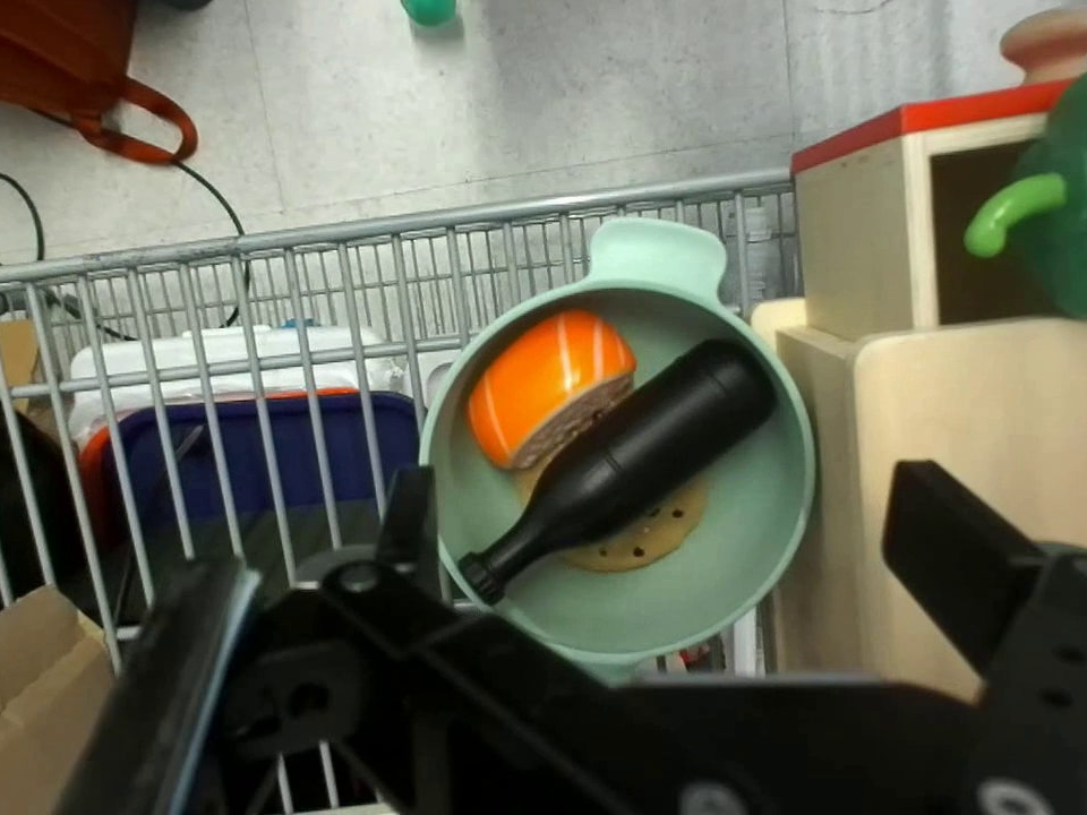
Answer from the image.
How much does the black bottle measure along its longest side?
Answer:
10.9 cm
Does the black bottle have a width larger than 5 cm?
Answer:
No
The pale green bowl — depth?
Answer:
27.3 cm
